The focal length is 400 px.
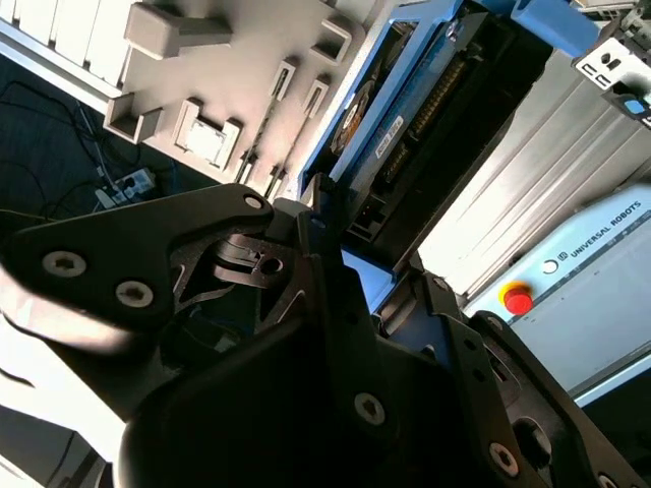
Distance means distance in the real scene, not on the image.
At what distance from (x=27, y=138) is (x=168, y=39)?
134.6cm

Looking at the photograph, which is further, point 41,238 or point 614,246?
point 614,246

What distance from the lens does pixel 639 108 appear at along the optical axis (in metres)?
0.27

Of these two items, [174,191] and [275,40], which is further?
[174,191]

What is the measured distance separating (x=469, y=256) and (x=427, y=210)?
0.39 m

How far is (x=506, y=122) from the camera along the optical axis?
115 millimetres

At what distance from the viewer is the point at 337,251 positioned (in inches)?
4.27

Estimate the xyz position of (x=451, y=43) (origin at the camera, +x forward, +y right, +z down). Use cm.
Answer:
(11.6, 3.7, -5.8)

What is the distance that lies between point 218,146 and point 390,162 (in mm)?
349

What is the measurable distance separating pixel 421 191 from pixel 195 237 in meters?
0.07

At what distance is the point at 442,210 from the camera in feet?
0.42

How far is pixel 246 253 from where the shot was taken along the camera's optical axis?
111 mm

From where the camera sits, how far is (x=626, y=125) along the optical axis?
1.310 feet

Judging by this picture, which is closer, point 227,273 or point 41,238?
point 41,238

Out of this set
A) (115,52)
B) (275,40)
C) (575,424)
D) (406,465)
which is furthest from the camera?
(115,52)

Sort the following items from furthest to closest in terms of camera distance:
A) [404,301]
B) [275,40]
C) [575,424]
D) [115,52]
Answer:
[115,52]
[275,40]
[404,301]
[575,424]

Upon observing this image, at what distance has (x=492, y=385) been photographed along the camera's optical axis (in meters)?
0.09

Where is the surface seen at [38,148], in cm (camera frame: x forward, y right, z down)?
(131.1, -94.1, -30.5)

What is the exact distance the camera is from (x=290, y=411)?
67 mm

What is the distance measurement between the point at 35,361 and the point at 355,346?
0.06 meters

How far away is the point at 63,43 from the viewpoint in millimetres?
420

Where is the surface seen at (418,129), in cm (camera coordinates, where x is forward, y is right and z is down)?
(12.0, 2.8, -3.3)

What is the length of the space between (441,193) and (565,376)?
0.51 metres
